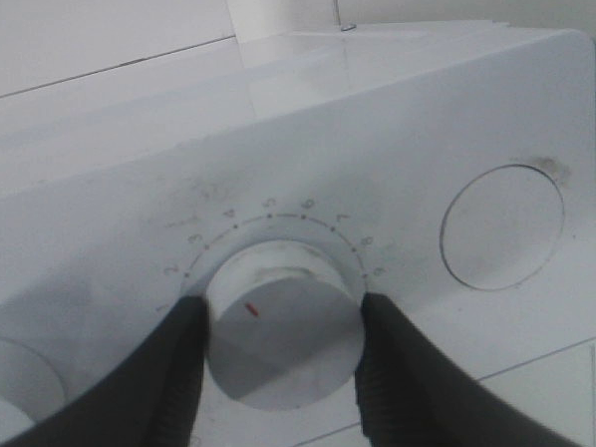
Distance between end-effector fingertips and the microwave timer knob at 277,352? 1.0 centimetres.
